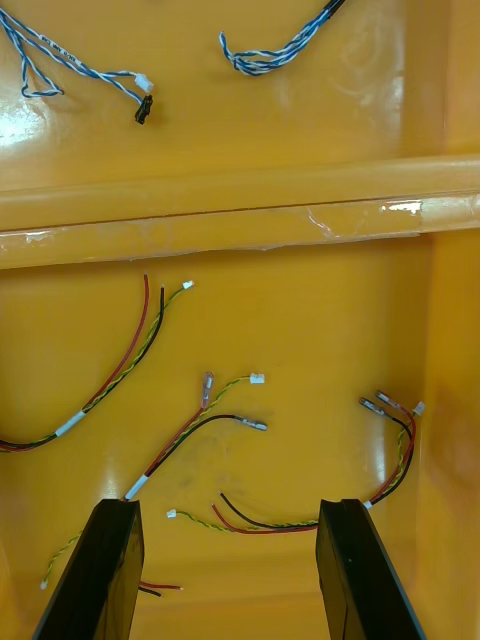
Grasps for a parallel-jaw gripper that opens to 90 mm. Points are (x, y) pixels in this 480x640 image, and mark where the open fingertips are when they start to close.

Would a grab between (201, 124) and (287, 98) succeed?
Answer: No

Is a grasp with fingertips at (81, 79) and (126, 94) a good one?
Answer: No

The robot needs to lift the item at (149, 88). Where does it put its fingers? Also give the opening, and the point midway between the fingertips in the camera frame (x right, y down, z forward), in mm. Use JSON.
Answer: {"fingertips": [[96, 111], [193, 106]], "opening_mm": 51, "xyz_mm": [-46, -111, 206]}

